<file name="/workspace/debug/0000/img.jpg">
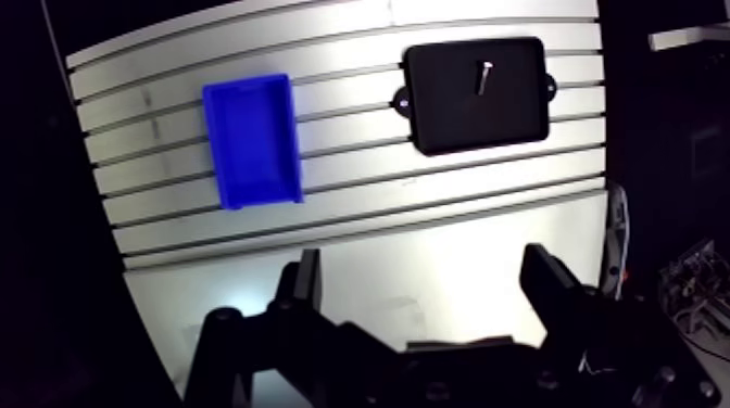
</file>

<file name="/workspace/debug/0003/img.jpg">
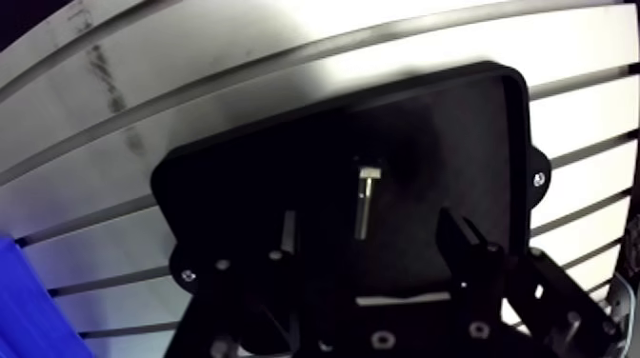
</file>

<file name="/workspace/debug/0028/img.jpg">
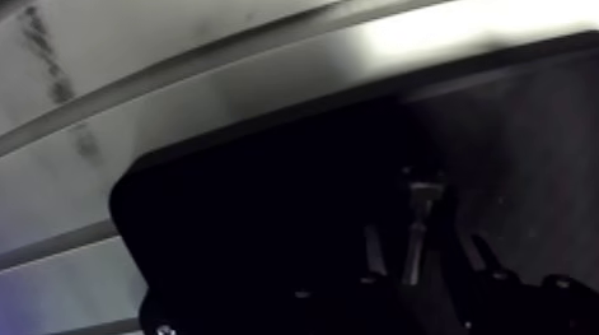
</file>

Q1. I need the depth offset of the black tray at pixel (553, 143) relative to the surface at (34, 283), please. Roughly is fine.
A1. around -4 centimetres

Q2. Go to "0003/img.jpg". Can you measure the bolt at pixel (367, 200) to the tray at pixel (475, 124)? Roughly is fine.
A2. around 7 centimetres

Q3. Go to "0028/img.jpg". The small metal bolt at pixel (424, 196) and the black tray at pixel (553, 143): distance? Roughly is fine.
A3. around 6 centimetres

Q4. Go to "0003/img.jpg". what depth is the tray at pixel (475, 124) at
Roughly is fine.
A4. around 18 centimetres

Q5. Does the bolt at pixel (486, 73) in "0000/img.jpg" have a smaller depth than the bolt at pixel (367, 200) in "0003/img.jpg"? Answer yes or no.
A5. no

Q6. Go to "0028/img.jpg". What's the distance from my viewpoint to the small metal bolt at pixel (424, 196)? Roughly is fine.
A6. around 16 centimetres

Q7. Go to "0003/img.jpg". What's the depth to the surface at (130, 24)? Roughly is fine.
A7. around 16 centimetres

